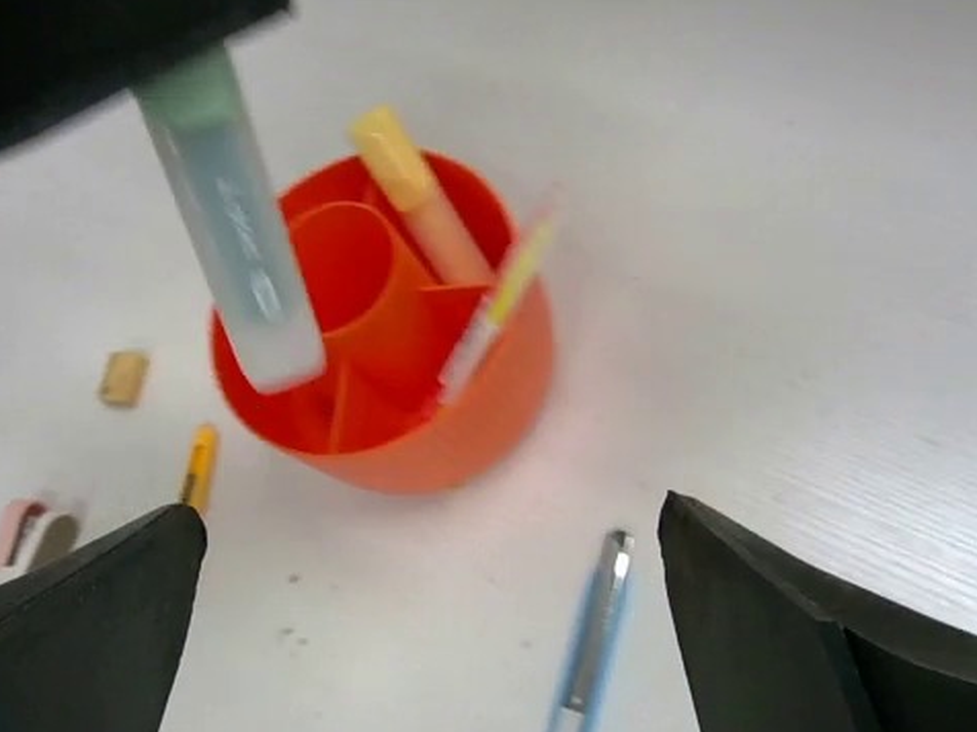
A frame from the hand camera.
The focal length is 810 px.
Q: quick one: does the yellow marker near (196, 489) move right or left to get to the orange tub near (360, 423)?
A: right
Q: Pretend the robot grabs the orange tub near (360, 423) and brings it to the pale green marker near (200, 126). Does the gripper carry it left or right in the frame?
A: left
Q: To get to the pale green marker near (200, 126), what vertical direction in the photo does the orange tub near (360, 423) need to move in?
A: up
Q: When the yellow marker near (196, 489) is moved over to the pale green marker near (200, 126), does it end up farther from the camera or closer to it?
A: closer
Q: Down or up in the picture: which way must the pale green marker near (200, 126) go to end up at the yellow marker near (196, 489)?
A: down
